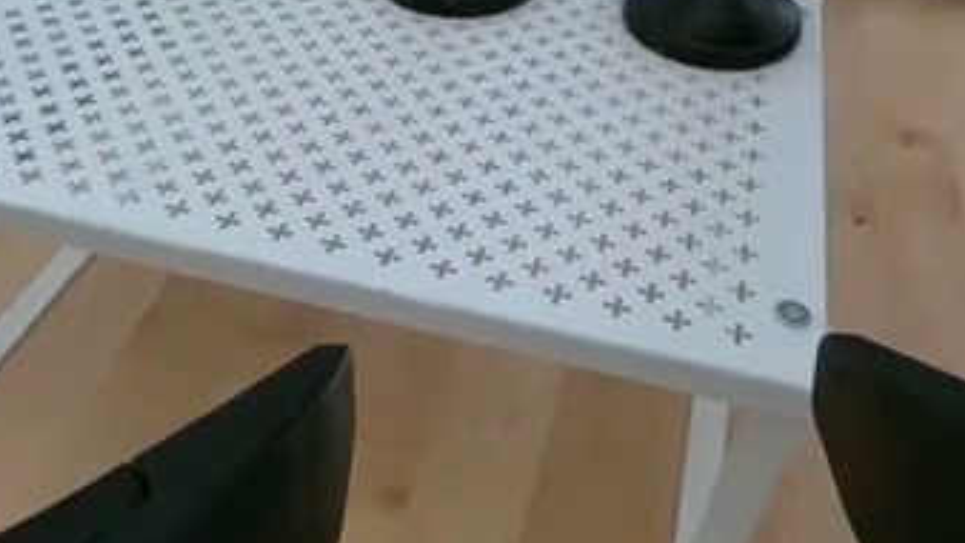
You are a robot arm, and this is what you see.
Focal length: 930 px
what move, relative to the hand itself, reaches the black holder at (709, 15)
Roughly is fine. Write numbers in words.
right: seven centimetres; up: one centimetre; forward: twenty-five centimetres
